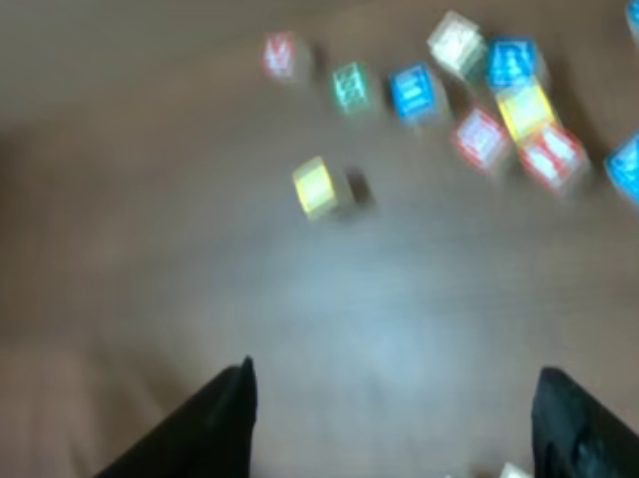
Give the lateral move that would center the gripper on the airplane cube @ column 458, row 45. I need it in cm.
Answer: 4.3 centimeters right
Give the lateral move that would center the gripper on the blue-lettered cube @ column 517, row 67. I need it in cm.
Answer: 7.9 centimeters right
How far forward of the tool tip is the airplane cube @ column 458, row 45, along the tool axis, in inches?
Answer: 13.4 inches
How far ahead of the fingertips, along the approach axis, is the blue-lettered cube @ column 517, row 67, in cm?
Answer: 30.9 centimeters
